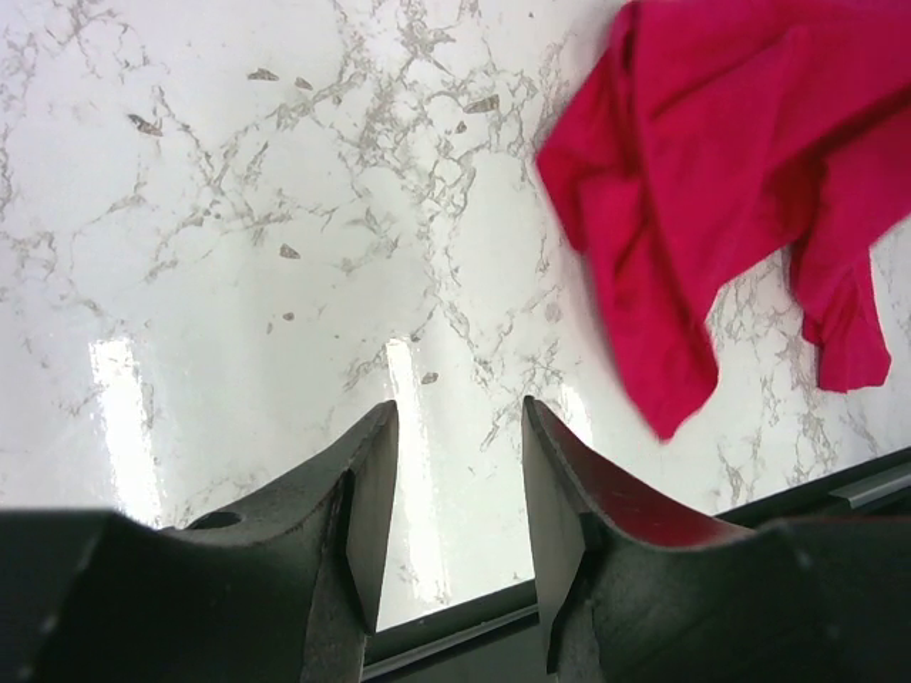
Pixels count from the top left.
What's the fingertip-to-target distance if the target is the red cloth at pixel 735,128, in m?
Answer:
0.332 metres
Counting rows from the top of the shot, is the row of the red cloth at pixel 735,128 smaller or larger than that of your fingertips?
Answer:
smaller
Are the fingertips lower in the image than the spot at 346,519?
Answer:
no
